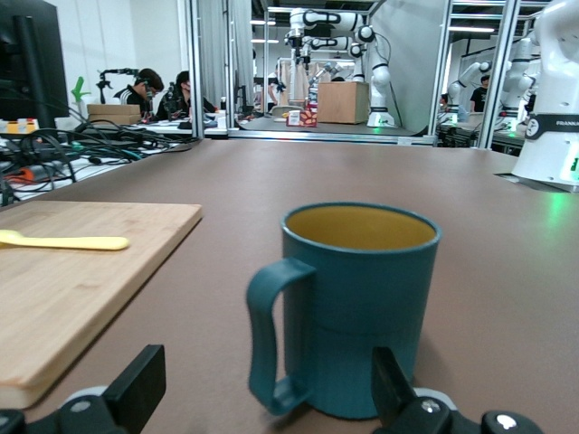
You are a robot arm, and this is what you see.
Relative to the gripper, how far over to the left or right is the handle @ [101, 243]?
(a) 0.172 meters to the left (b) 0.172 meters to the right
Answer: a
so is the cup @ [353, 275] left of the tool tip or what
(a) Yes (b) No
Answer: b
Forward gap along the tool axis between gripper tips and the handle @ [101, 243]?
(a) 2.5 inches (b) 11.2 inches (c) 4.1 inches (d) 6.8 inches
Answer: d
